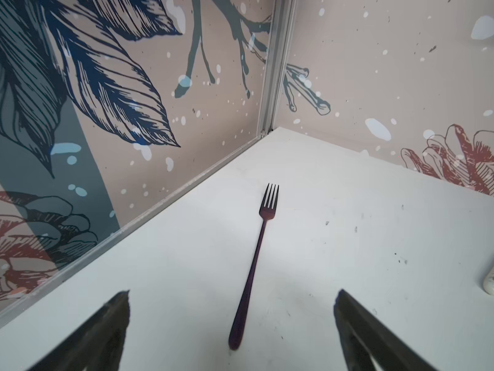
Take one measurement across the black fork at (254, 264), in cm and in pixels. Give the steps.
Actual size ≈ 23.6 cm
Edge pixels: (234, 350), (273, 184)
Size in the image = √((273 - 234)² + (350 - 184)²) = 171 px
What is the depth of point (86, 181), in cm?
26.9
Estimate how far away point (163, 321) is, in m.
0.20
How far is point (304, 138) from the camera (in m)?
0.54
